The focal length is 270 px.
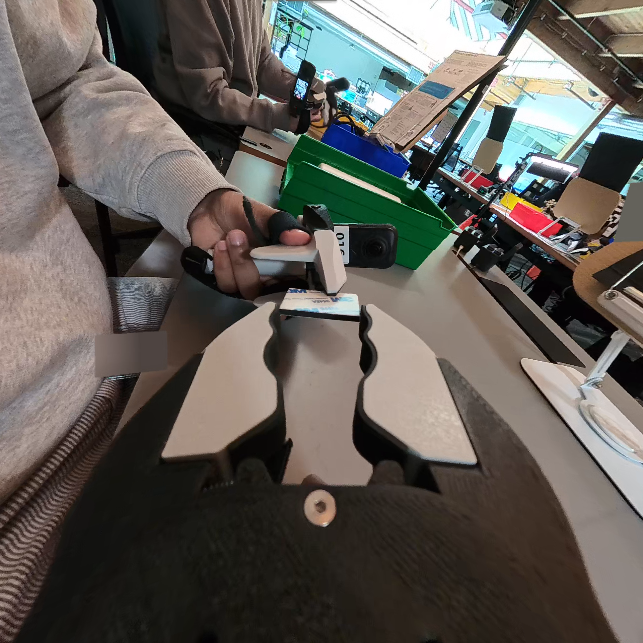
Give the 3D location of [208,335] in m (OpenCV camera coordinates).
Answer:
(-0.099, 0.012, 0.237)

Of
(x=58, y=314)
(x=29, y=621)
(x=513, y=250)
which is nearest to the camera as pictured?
(x=29, y=621)

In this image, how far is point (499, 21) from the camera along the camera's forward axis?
436.4 centimetres

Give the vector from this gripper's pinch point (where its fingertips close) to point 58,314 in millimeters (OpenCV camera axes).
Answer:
(-199, 2, 59)

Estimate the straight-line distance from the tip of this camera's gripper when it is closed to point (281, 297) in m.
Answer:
0.063

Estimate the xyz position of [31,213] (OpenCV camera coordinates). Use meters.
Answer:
(-0.229, -0.086, 0.213)

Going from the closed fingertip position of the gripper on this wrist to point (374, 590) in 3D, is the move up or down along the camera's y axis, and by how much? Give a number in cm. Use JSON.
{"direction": "down", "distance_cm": 4.8}

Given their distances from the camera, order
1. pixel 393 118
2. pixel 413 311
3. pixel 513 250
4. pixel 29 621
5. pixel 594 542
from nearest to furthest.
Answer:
pixel 29 621
pixel 594 542
pixel 413 311
pixel 513 250
pixel 393 118

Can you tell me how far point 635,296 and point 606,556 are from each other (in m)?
0.267

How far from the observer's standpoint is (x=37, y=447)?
0.170 m

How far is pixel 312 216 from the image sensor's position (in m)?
0.206

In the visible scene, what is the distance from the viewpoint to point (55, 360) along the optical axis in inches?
7.41

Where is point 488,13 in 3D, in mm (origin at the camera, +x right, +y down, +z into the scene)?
(2683, -4940, 4327)

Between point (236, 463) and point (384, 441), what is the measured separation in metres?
0.037

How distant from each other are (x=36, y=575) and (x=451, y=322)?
1.591 ft

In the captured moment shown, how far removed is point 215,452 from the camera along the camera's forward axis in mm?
64

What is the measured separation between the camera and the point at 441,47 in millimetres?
4776

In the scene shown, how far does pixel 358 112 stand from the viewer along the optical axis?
4873mm

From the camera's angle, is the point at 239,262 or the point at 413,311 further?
the point at 413,311

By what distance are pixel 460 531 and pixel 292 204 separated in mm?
438

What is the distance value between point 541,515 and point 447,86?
1.473 metres

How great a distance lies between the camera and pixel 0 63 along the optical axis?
168 mm

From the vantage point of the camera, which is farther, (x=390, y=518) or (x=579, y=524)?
(x=579, y=524)

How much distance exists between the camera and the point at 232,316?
263 millimetres

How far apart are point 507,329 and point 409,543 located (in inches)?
21.86

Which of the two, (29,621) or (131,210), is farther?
(131,210)

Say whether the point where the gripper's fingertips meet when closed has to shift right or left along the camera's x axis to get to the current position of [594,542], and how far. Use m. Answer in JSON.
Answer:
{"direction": "right", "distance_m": 0.237}
